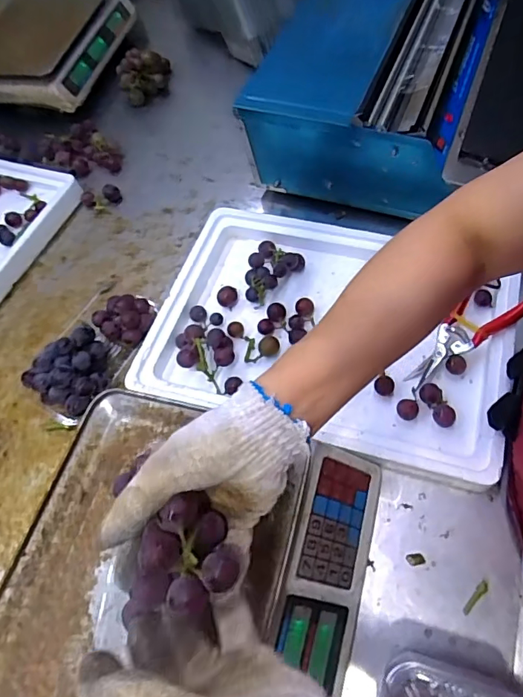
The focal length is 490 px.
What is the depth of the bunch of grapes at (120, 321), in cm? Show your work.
Endpoints: (147, 299), (107, 340)
Physical size ≈ 7.8 cm
Size in pixels = √((147 − 107)² + (340 − 299)²) = 57 px
Depth = focal length × physical size ÷ size in pixels = 490 × 7.8 ÷ 57 = 67.1 cm
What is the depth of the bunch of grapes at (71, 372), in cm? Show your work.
Endpoints: (101, 340), (44, 404)
Physical size ≈ 10.9 cm
Size in pixels = √((101 − 44)² + (404 − 340)²) = 86 px
Depth = focal length × physical size ÷ size in pixels = 490 × 10.9 ÷ 86 = 62.1 cm
